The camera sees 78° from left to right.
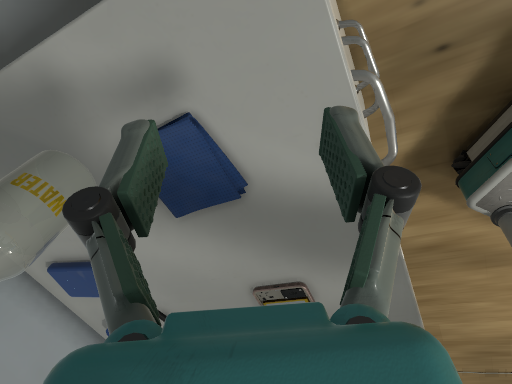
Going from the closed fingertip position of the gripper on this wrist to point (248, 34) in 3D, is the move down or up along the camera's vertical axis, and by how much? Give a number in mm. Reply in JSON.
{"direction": "up", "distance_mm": 96}

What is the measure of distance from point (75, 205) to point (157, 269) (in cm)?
35.8

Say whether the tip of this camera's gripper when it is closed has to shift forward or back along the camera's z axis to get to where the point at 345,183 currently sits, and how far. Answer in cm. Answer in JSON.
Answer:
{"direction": "back", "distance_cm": 2.2}

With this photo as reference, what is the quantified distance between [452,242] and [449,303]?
1.264ft

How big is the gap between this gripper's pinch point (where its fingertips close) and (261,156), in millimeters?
156

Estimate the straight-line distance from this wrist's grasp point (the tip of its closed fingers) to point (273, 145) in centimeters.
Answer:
14.9

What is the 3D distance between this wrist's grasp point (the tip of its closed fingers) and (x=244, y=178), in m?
0.17

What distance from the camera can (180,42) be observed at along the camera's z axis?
0.800 feet

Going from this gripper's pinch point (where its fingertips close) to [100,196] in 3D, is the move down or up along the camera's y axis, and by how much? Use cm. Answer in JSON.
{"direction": "down", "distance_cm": 2.0}

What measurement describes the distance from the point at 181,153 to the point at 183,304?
27.0cm

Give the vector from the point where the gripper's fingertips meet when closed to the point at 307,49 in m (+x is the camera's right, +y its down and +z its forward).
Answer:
(0.043, -0.084, 0.094)

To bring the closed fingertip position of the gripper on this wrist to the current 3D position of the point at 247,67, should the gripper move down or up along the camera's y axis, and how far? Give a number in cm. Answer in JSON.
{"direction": "up", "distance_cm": 7.8}

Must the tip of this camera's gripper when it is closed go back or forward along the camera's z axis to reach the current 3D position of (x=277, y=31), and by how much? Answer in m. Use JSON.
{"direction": "forward", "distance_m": 0.090}

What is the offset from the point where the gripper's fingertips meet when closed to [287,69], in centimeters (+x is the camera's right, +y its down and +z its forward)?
(3.0, -7.4, 10.5)

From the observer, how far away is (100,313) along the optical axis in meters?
0.54

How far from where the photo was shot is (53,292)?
0.53 metres

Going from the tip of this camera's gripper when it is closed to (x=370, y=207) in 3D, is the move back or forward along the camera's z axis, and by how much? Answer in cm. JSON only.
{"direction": "back", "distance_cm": 4.2}

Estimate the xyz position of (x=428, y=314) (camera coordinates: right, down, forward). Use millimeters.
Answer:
(814, 578, 1498)

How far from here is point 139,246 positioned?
0.41 m

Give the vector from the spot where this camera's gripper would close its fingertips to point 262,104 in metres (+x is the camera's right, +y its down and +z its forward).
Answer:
(0.011, -0.053, 0.125)
